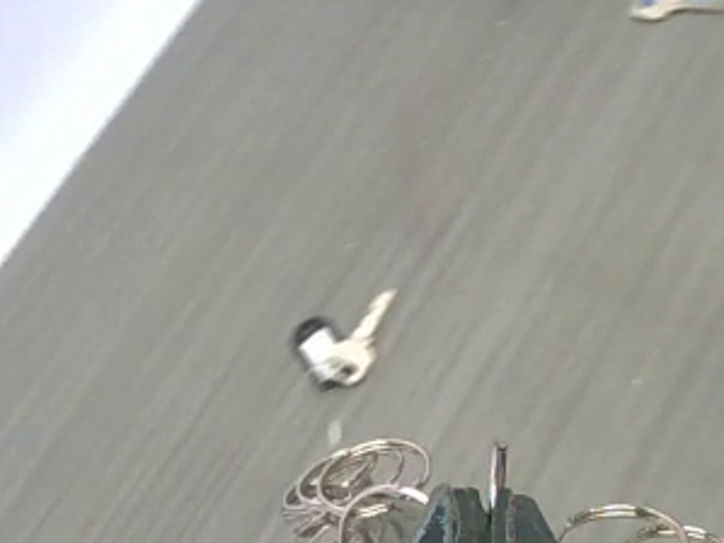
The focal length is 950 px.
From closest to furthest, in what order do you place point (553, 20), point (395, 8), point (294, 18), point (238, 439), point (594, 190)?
point (594, 190) < point (238, 439) < point (553, 20) < point (395, 8) < point (294, 18)

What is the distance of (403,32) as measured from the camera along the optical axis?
0.58 metres

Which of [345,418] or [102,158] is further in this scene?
[102,158]

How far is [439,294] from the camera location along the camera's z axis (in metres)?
0.46

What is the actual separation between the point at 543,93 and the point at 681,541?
0.832ft

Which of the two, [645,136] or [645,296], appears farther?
[645,136]

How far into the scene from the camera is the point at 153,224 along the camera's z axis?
0.60 metres

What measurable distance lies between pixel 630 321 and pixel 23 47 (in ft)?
1.55

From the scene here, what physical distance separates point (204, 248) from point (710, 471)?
1.072 ft

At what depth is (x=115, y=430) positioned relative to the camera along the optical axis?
526 millimetres

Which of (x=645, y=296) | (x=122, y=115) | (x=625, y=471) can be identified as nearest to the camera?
(x=625, y=471)

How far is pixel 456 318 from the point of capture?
0.45 metres

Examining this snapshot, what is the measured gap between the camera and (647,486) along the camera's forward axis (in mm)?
352

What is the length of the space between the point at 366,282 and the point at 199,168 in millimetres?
172

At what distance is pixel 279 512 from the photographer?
438mm

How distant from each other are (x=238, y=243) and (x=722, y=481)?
12.26 inches

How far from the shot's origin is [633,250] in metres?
0.41

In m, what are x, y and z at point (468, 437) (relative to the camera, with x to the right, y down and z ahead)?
(0.046, 0.072, 0.407)

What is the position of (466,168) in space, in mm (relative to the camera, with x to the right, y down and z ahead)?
(54, -52, 496)

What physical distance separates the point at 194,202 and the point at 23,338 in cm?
13.4

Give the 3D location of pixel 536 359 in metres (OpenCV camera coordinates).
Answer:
(0.076, 0.039, 0.411)

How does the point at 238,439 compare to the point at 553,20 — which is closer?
the point at 238,439

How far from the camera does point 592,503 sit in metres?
0.36
